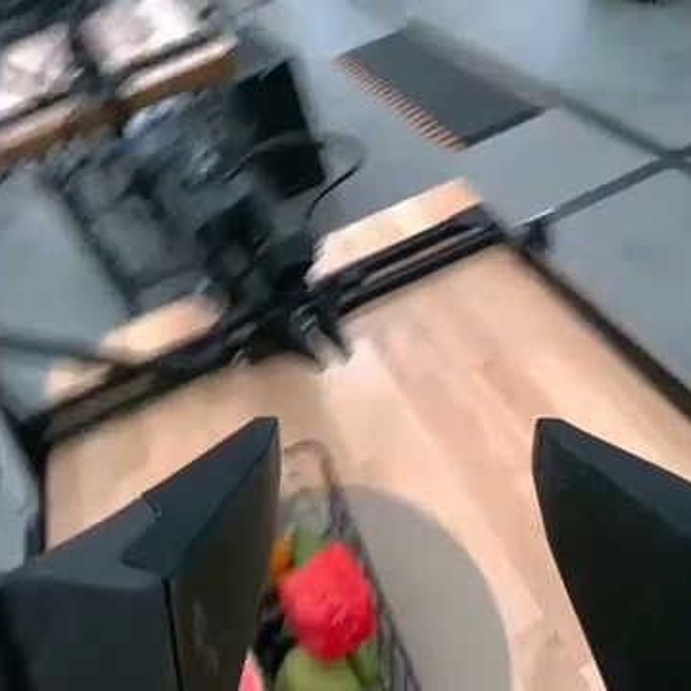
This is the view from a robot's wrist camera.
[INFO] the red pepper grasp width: 6.9 centimetres
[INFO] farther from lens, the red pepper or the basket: the basket
